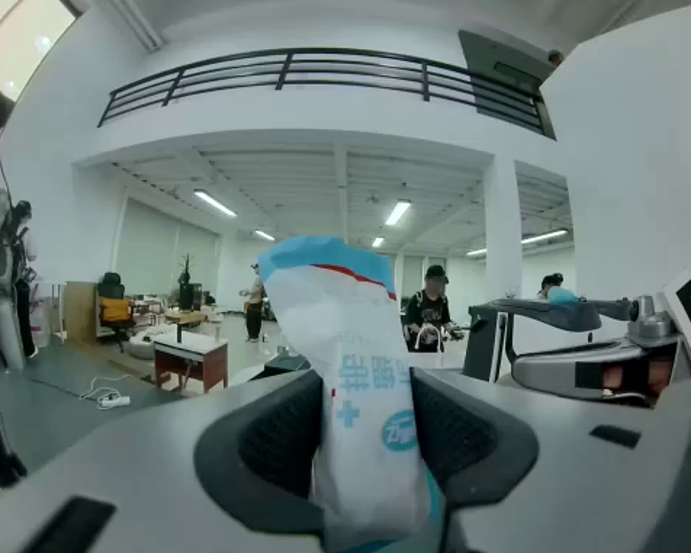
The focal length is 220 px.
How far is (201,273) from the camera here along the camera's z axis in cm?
603.4

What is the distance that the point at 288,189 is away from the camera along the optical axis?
3.885 metres

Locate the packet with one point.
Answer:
(363,383)

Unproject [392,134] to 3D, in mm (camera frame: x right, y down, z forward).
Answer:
(415, -1303, 1759)

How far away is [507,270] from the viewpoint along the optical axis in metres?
1.715

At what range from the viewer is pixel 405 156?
8.150 ft

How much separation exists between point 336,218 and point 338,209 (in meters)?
0.648

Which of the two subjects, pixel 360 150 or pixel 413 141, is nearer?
pixel 413 141

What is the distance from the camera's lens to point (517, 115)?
1.968m

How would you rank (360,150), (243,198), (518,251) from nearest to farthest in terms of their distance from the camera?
(518,251) → (360,150) → (243,198)

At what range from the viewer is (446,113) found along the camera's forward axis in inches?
68.84

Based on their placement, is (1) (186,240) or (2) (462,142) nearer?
(2) (462,142)

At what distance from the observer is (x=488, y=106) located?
197.2cm

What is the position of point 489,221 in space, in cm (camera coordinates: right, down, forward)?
(146.2, -55.4, 192.7)

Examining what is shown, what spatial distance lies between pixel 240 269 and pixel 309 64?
219.26 inches

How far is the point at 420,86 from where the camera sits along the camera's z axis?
1966 millimetres

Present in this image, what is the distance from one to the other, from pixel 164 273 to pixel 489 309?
6471mm

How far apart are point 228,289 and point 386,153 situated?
19.098 feet
